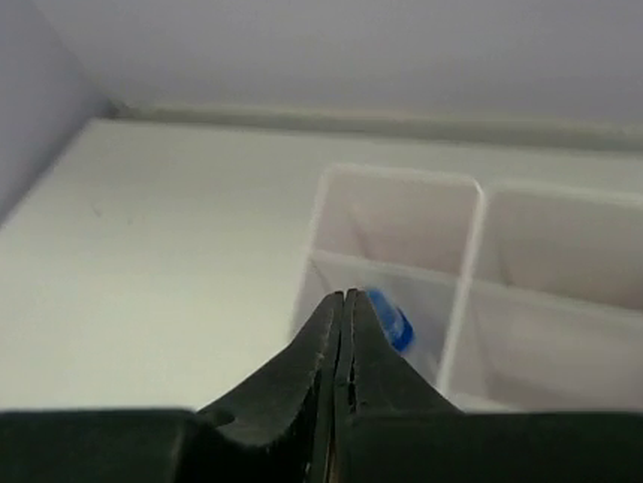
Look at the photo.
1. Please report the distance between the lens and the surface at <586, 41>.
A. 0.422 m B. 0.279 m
A. 0.422 m
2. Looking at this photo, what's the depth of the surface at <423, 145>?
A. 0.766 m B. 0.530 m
B. 0.530 m
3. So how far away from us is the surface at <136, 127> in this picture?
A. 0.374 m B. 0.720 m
B. 0.720 m
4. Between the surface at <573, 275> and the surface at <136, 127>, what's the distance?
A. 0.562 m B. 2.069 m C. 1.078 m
A. 0.562 m
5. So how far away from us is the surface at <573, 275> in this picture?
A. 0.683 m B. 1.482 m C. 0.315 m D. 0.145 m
C. 0.315 m
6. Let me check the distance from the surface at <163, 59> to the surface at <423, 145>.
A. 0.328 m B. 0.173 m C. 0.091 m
A. 0.328 m
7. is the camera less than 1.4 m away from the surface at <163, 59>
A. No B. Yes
B. Yes
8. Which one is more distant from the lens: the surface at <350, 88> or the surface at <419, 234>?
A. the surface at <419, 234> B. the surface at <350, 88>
B. the surface at <350, 88>
